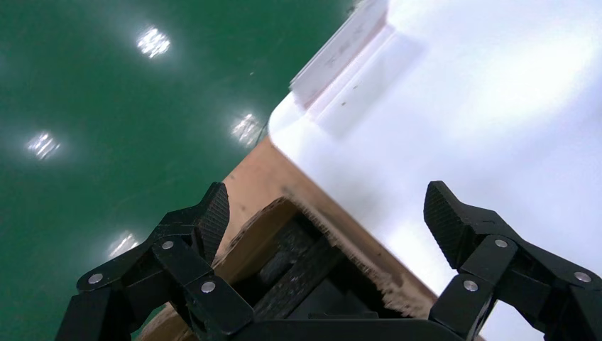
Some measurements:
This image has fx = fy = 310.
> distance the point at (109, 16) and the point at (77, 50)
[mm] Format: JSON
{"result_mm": 80}
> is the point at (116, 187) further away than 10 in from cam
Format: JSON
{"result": true}
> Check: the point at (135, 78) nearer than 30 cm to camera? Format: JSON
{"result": false}
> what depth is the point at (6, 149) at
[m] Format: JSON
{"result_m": 0.521}
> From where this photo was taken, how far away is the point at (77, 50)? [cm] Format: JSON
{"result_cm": 52.3}
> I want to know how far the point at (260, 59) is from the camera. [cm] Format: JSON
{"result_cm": 49.3}
